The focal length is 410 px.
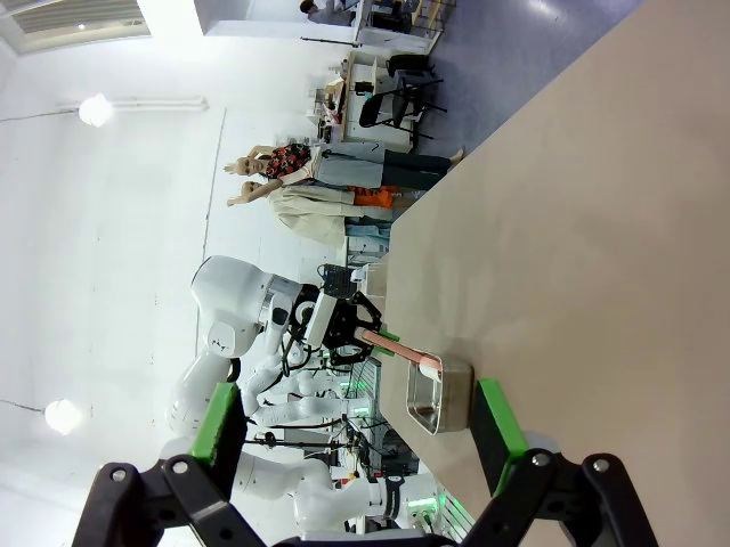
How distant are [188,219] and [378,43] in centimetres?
259.0

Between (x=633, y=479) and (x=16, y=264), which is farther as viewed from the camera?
(x=16, y=264)

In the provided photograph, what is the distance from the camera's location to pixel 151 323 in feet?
12.198

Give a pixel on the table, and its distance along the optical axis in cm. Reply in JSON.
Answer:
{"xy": [570, 229], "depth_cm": 40.8}

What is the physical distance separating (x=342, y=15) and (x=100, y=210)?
125.72 inches

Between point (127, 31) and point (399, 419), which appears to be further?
point (127, 31)

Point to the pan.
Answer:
[439, 393]

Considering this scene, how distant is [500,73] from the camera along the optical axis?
231.4cm

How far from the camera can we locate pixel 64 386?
11.197 feet

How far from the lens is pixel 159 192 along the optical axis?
388.7 centimetres

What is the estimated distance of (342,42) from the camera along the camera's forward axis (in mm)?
3389

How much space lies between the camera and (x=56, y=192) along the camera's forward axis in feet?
11.851

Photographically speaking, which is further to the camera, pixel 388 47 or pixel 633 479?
pixel 388 47

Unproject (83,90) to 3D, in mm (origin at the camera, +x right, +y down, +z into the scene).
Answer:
(-3184, -2169, 3511)

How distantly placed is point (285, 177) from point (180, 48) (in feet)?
5.999

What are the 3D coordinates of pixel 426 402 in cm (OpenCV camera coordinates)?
(11.4, 22.9, 75.9)

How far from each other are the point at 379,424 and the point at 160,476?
218.7 cm

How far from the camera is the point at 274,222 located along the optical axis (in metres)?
4.100

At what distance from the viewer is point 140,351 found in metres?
3.659
